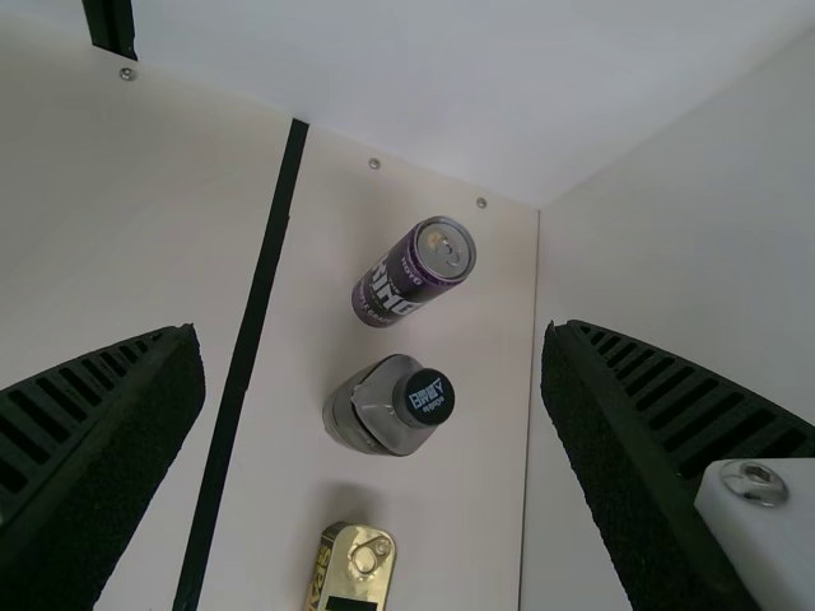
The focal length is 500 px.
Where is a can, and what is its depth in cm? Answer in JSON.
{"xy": [431, 260], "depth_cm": 38.1}
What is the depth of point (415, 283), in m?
0.395
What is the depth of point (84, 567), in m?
0.063
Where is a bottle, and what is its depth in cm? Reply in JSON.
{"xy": [386, 410], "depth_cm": 35.0}
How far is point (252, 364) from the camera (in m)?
0.453
